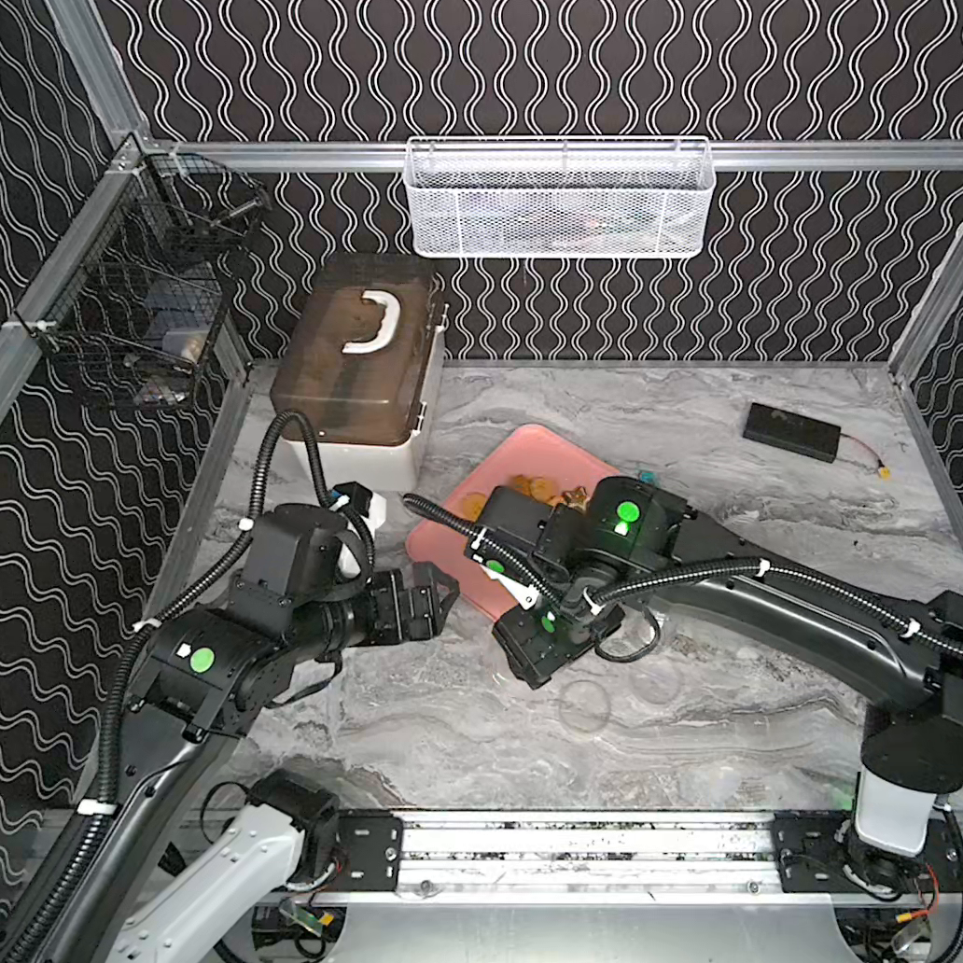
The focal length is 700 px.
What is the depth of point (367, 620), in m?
0.598
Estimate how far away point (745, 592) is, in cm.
45.1
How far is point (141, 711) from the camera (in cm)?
44.5
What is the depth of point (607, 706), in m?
0.859
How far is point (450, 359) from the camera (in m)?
1.258
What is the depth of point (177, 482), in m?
1.081
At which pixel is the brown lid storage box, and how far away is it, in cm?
(362, 353), 96.3 cm
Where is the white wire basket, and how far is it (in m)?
(524, 189), 0.608 m
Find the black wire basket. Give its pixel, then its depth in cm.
(133, 299), 95.6 cm
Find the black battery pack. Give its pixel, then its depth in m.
(773, 426), 1.120 m
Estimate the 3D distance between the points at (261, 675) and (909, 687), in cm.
41.6
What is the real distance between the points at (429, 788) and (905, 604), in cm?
58.4
